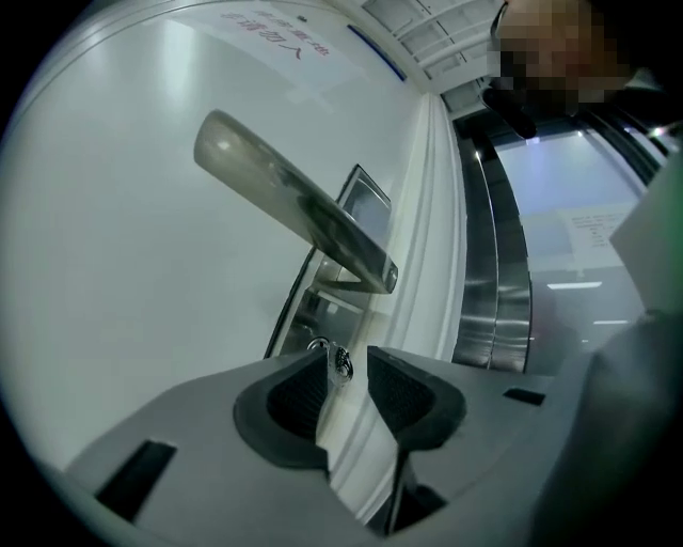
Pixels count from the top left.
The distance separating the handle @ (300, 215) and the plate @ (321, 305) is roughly 81 mm.
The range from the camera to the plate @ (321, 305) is 128 mm.
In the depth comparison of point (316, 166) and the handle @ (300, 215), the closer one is the handle @ (300, 215).
